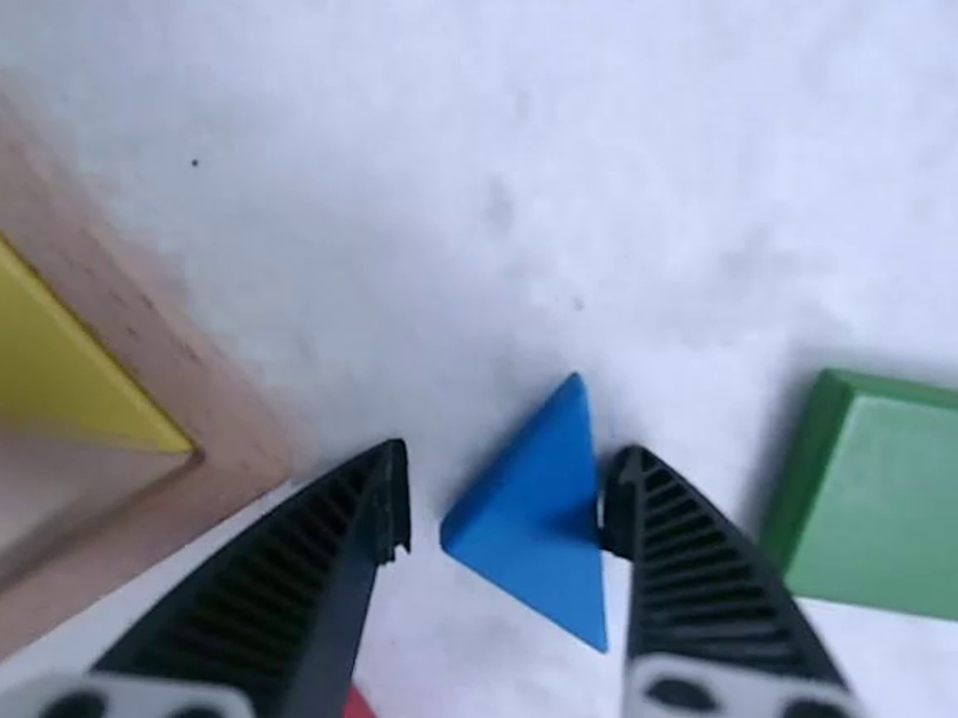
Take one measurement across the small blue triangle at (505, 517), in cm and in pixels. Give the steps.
Real size ≈ 2.3 cm
Endpoints: (442, 521), (597, 512)
Apparent size = √((597 − 442)² + (521 − 512)²) = 155 px
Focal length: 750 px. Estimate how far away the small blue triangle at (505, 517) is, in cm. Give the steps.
Depth = focal length × real size / apparent size = 750 × 2.3 / 155 = 11.1 cm
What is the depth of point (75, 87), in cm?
9.0
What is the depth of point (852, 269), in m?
0.097
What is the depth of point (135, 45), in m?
0.088
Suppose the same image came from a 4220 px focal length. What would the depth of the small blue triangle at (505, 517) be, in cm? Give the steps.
Depth = focal length × real size / apparent size = 4220 × 2.3 / 155 = 62.6 cm
